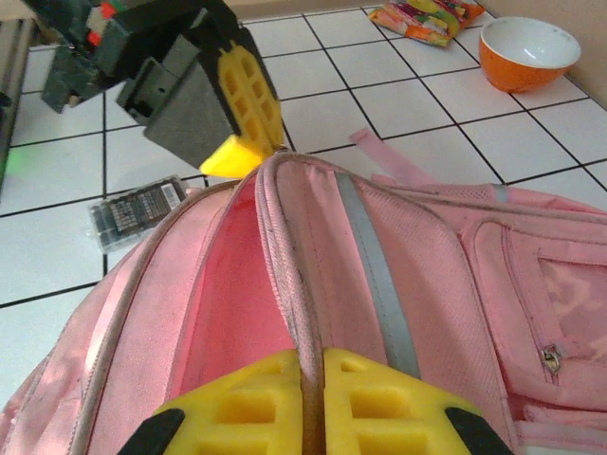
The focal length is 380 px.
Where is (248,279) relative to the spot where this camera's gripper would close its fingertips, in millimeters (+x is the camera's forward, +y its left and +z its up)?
(67, 25, 14)

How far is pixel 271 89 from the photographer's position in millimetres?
208

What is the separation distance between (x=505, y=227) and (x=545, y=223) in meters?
0.03

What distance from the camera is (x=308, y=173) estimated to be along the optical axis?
0.574 ft

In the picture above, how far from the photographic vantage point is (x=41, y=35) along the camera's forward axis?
21.94 inches

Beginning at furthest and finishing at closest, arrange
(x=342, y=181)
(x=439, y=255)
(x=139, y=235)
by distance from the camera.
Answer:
1. (x=139, y=235)
2. (x=439, y=255)
3. (x=342, y=181)

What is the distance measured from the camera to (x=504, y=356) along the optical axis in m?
0.21

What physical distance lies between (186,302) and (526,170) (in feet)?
1.31

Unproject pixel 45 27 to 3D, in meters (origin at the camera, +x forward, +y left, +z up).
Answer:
(0.564, 0.393, 0.310)

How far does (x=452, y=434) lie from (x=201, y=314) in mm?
112

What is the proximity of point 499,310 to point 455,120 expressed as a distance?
29.5cm

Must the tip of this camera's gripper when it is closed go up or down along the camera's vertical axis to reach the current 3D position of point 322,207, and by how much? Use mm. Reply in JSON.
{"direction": "up", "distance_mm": 45}

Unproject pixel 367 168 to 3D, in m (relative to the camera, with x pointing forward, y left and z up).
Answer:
(0.401, -0.069, 0.068)

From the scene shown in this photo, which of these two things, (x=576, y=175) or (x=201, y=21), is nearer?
(x=201, y=21)

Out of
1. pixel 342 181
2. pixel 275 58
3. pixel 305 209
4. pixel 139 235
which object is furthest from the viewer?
pixel 275 58

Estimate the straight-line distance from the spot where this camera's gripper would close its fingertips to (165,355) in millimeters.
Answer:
72

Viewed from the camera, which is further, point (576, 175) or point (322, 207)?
point (576, 175)

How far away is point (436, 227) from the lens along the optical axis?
0.717ft

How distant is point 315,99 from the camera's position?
18.44 inches

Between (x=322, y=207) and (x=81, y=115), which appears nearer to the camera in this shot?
(x=322, y=207)

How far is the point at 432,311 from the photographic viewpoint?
18.9 cm

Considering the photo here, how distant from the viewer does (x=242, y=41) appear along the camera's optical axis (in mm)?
190

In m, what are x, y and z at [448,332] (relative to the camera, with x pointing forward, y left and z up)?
(0.188, -0.073, -0.051)

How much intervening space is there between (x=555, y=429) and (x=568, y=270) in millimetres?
108

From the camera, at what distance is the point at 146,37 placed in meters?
0.15

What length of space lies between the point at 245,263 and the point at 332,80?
0.40 meters

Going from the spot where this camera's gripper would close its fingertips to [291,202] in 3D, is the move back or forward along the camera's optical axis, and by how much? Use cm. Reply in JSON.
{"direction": "forward", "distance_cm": 4.6}
